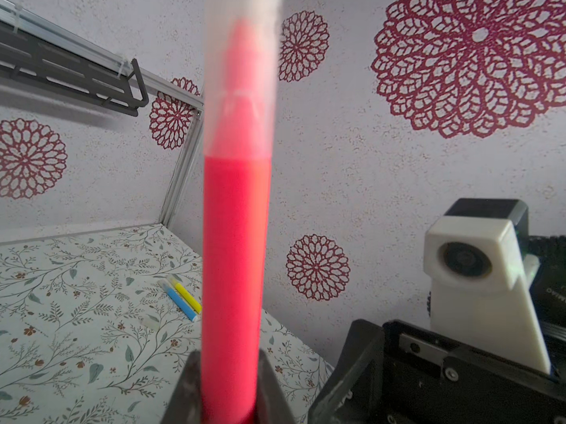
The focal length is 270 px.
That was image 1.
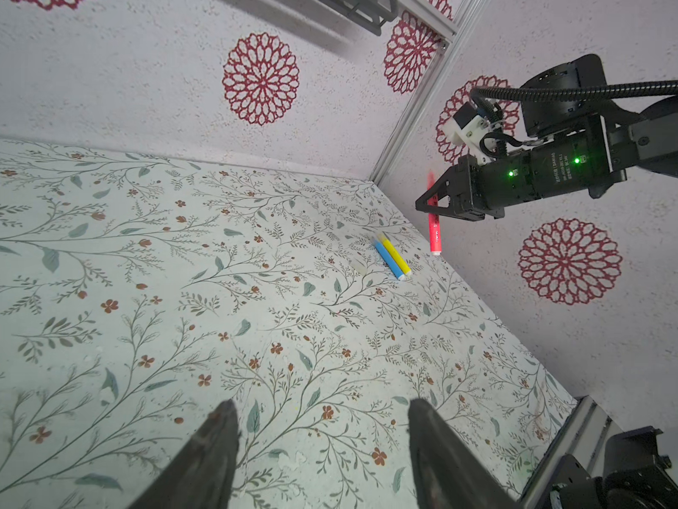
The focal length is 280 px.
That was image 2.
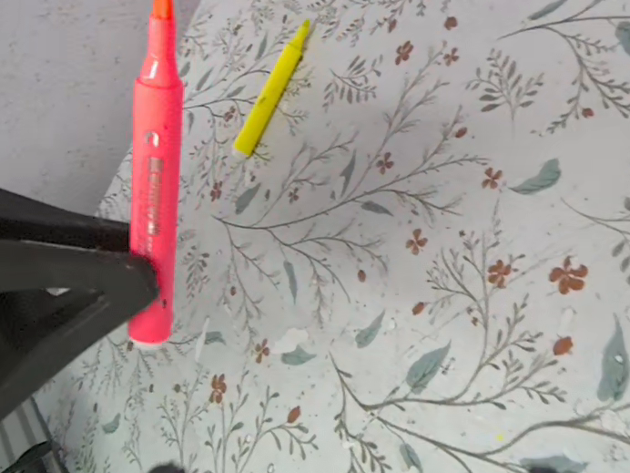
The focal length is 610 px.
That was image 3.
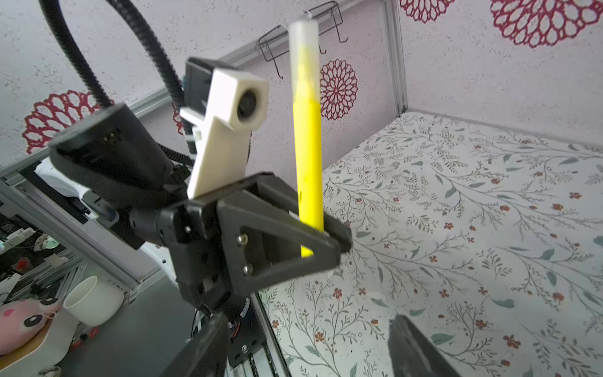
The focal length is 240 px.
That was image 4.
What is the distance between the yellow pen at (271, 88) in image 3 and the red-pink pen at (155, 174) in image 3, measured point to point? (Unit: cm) 31.7 centimetres
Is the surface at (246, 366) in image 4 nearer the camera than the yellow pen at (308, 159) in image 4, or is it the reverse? The yellow pen at (308, 159) in image 4
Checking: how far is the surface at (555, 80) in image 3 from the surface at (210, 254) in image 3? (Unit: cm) 29.9 centimetres
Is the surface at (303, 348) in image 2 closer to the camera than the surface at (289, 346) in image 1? Yep
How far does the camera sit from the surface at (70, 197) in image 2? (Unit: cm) 38.9 centimetres
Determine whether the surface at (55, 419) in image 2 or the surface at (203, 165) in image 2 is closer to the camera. The surface at (55, 419) in image 2
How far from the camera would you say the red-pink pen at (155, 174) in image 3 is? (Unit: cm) 19.9 centimetres
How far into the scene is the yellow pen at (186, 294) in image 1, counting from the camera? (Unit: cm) 61.2 centimetres
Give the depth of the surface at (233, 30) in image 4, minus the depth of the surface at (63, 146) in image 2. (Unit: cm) 12.4 centimetres
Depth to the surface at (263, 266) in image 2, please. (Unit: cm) 46.2 centimetres
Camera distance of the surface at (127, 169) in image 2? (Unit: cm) 47.6 centimetres
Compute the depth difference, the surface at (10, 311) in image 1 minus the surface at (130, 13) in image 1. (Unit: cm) -16.6 centimetres
